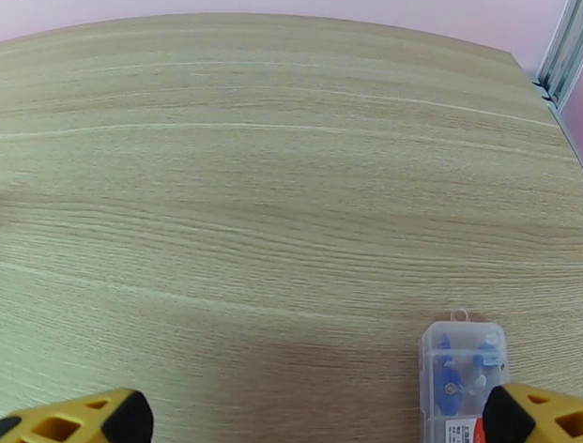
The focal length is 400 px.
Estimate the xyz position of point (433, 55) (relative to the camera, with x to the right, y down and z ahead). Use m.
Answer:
(0.138, -0.163, 0.345)

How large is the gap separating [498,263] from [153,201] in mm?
203

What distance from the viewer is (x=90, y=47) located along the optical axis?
1.110ft

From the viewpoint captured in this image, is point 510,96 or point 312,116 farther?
point 510,96

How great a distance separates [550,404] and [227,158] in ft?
0.708

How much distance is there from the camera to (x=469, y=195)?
0.234 meters

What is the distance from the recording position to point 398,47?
1.142ft

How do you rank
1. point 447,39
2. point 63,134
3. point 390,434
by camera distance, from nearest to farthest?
1. point 390,434
2. point 63,134
3. point 447,39

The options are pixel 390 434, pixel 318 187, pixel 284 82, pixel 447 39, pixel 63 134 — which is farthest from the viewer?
pixel 447 39

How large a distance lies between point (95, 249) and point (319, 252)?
0.123 m

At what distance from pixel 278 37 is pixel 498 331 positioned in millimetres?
311

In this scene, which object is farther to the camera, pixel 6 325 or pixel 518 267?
pixel 518 267

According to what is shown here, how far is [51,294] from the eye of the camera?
17.9cm

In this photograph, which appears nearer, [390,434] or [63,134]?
[390,434]

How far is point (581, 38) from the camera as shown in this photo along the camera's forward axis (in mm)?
318

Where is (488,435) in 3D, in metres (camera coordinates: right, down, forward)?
(0.052, 0.058, 0.084)

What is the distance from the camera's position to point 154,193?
0.223 m

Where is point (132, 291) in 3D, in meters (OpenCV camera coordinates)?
(-0.080, 0.035, 0.185)

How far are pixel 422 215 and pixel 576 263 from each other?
4.51 inches

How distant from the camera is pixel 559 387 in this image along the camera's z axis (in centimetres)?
15.6

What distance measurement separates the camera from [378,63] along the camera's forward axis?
0.323m

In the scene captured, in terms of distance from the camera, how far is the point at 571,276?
199mm

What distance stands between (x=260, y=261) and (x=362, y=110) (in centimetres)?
14.5
